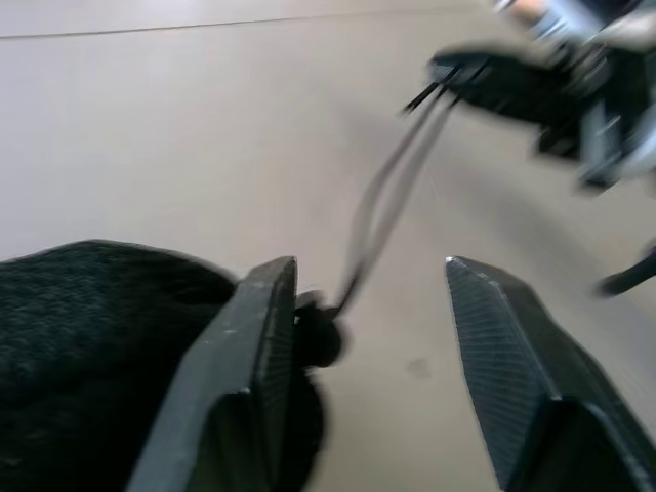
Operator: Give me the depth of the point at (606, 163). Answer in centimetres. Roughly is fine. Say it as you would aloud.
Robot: Nineteen centimetres.
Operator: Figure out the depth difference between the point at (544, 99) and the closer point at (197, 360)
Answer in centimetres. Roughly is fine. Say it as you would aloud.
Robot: Thirteen centimetres.
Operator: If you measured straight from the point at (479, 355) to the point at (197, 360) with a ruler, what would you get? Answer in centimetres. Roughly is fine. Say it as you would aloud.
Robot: Five centimetres.
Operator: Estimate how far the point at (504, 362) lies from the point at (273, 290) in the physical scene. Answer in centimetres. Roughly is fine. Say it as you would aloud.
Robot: Four centimetres.
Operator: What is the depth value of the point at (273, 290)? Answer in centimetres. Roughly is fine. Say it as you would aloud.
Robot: Eight centimetres.
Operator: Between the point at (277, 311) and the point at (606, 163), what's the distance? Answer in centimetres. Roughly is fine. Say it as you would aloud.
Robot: Nineteen centimetres.
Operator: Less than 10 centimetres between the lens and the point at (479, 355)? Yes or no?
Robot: Yes.
